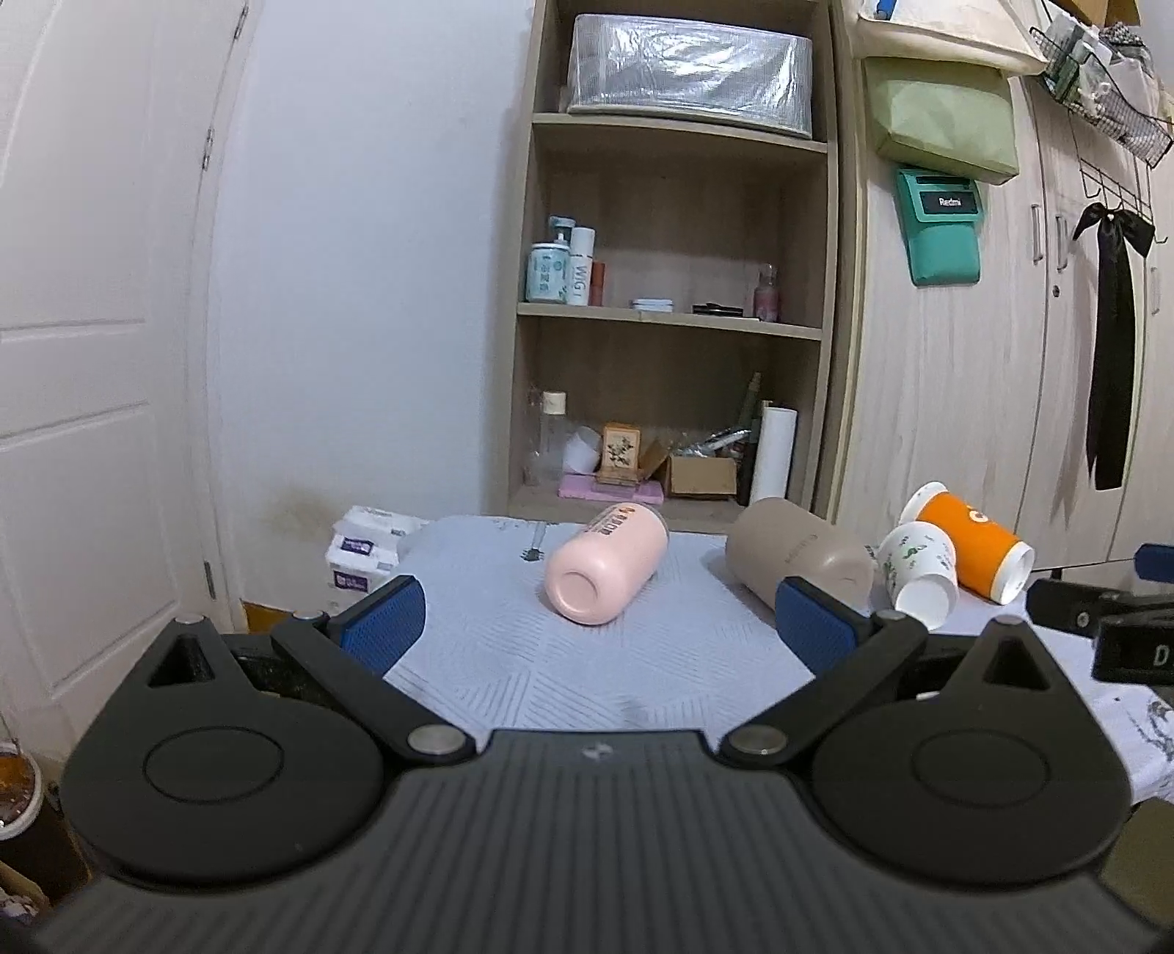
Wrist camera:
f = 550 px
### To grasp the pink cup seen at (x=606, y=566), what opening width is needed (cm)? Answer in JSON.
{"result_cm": 5.8}

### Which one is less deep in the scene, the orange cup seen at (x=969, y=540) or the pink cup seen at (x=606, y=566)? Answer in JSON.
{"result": "pink cup"}

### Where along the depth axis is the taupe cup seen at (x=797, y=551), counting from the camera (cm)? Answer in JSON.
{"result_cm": 34.9}

